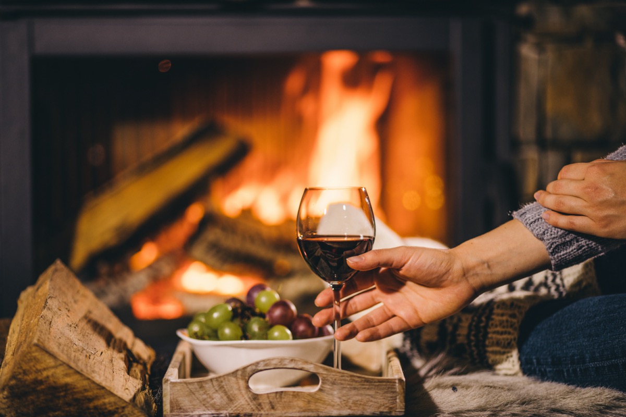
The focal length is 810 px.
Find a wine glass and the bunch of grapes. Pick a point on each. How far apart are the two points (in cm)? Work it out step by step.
Wine glass: pixel (335, 237), depth ≈ 88.8 cm
Bunch of grapes: pixel (254, 319), depth ≈ 96.6 cm
Difference in the image plane ≈ 13.7 cm
Depth difference = 96.6 - 88.8 = 7.8 cm
Total distance = √(difference in the image plane² + depth difference²) = √(13.7² + 7.8²) = 15.8 cm
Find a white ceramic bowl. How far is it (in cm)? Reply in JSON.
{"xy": [257, 353], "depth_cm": 92.9}
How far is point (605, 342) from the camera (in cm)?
93.0
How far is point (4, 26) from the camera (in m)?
1.423
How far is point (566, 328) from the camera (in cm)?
96.9
